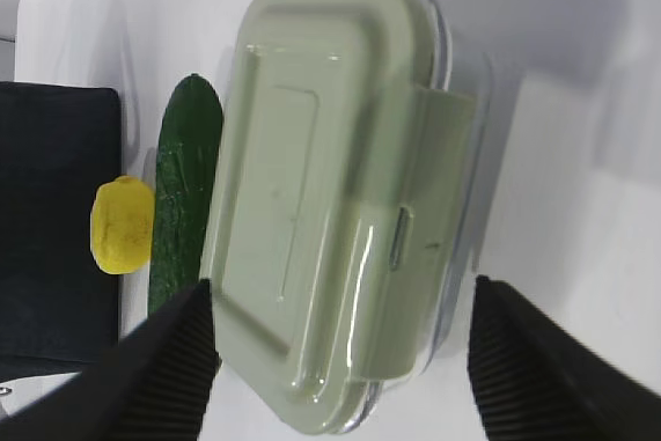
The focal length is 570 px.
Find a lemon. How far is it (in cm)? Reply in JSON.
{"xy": [124, 200], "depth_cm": 38.8}
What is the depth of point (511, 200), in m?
0.183
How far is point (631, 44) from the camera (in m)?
0.155
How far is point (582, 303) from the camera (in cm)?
16.3
